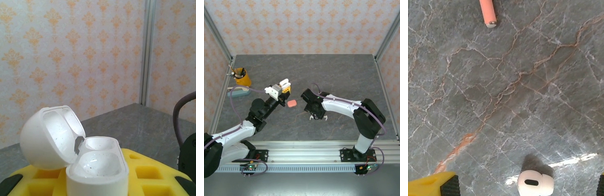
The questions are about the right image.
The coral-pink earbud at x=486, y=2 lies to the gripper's left.
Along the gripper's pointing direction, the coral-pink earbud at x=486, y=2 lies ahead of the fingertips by 2 inches.
